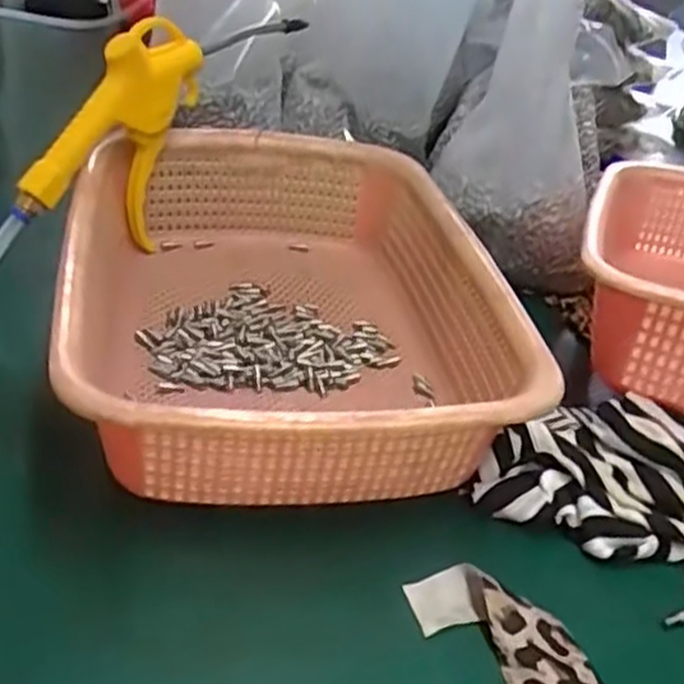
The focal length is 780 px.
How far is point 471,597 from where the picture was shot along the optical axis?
32.5 cm

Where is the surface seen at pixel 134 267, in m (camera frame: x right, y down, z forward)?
(-0.135, -0.049, 0.505)

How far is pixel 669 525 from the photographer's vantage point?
0.361 meters

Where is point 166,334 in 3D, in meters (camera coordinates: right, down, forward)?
(-0.101, -0.004, 0.446)

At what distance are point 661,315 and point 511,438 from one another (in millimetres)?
95

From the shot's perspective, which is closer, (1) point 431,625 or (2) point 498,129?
(1) point 431,625

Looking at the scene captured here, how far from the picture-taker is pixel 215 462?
0.314 metres

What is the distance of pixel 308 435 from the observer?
0.310 metres

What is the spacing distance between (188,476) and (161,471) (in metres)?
0.011

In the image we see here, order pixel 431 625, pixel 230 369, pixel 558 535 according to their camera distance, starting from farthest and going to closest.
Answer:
pixel 230 369
pixel 558 535
pixel 431 625

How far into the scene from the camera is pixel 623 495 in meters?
0.370

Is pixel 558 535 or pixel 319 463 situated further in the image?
pixel 558 535

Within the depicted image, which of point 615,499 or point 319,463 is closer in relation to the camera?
point 319,463

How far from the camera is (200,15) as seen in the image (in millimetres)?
709

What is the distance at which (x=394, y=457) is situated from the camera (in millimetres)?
328

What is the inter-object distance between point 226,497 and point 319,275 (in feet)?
0.786

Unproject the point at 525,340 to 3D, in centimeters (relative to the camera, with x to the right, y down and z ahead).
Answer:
(8.5, -0.1, 36.5)

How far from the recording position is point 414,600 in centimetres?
32.2

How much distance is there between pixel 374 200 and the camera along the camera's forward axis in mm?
528

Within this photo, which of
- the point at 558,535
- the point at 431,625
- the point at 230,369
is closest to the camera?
the point at 431,625

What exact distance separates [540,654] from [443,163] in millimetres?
355

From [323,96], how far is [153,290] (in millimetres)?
243

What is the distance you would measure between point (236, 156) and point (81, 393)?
0.274 m
